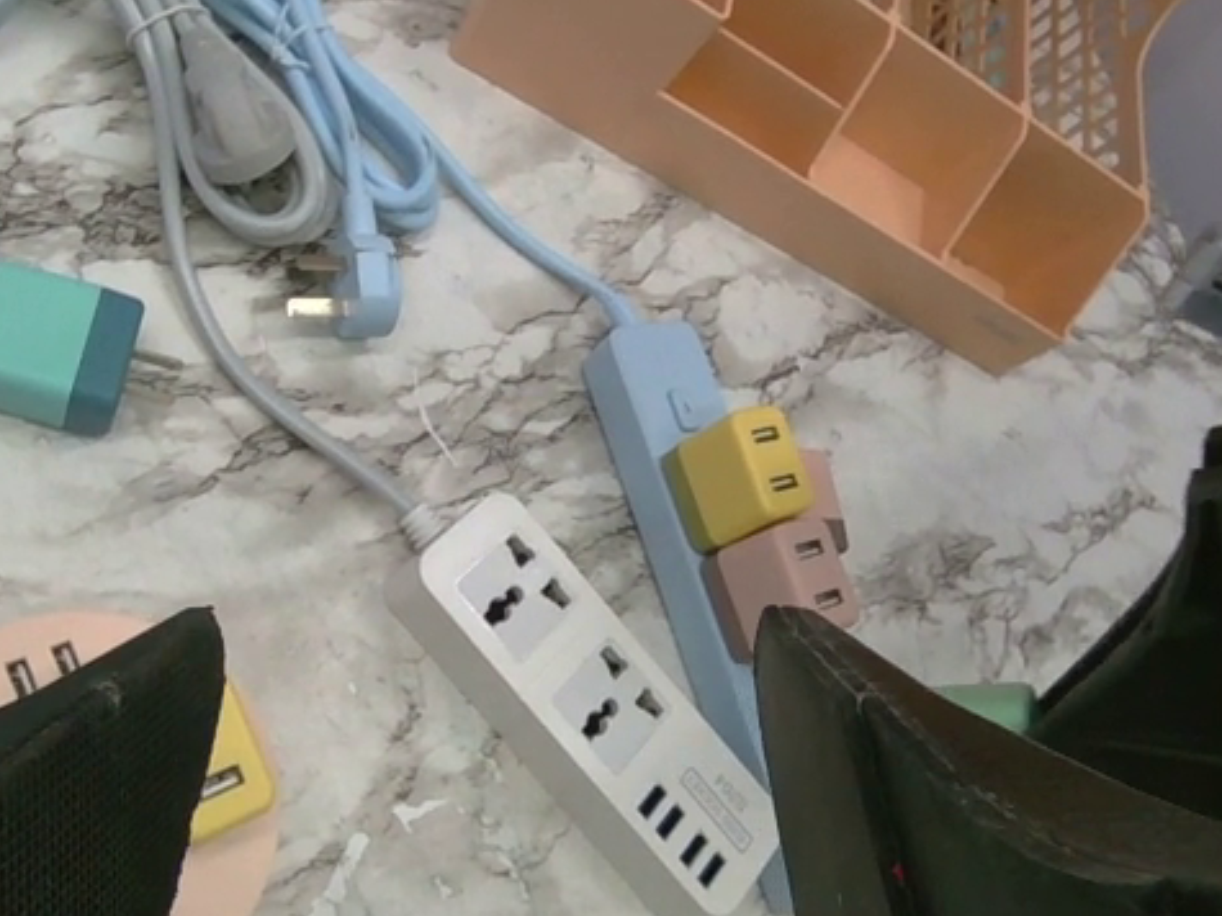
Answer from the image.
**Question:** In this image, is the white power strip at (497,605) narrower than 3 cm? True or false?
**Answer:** False.

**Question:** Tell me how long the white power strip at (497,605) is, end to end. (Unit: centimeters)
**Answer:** 15.7 cm.

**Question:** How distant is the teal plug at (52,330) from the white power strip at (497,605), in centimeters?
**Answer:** 16.1 cm.

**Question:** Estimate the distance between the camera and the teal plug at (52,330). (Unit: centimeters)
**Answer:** 32.9 cm.

